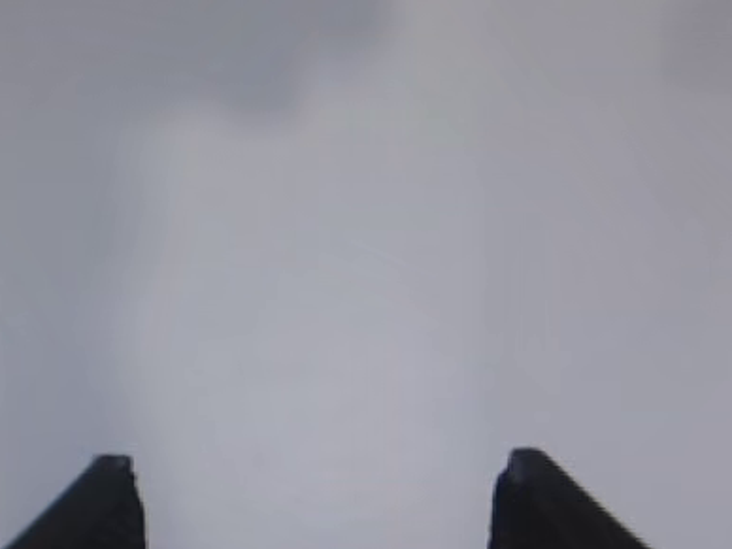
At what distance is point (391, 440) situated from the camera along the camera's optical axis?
0.32 metres

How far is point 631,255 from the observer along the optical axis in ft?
1.04

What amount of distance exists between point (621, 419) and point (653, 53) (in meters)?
0.12

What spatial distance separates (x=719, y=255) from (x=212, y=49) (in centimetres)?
18.3

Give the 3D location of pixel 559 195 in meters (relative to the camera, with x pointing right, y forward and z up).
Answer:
(0.064, 0.313, 0.026)

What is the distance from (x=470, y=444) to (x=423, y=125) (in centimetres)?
11.0

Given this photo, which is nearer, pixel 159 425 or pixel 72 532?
pixel 72 532

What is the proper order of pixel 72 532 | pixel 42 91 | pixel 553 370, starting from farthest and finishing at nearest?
1. pixel 553 370
2. pixel 42 91
3. pixel 72 532

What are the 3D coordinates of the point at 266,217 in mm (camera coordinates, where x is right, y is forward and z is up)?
(-33, 303, 19)

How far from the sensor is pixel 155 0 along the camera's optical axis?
290mm

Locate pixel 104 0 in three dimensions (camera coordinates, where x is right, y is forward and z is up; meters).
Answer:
(-0.082, 0.288, 0.085)

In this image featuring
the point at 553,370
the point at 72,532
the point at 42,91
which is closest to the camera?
the point at 72,532

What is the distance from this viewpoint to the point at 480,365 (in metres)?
0.32

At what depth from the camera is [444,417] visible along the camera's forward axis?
1.046 feet

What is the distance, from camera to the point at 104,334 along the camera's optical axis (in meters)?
0.30

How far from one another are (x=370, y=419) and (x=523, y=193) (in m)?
0.09

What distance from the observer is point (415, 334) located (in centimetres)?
31.4

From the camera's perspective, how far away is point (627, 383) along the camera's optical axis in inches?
12.78

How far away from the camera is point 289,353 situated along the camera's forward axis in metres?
0.31

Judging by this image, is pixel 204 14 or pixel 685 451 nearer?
pixel 204 14

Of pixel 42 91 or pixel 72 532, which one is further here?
pixel 42 91

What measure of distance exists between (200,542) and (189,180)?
0.406ft

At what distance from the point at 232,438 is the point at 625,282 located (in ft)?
0.47
